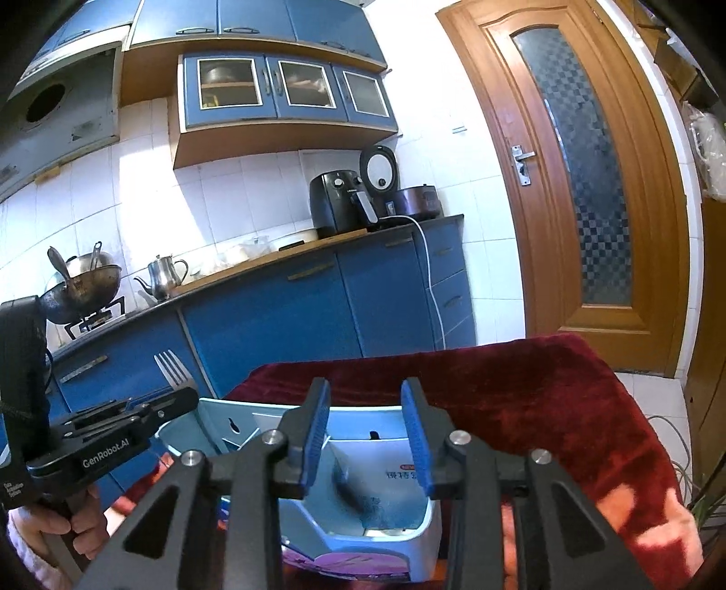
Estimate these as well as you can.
- Would you say the holder at pixel (377, 454) sits under 7.9 cm away from the camera? True or false?
- false
- the camera and pixel (153, 240) less than 40 cm apart? True or false?
- false
- Give the range difference of pixel (256, 281) relative to pixel (225, 476).
- 58.1 cm
- Would you say pixel (543, 321) or pixel (202, 366) is farther from the camera?
- pixel (543, 321)
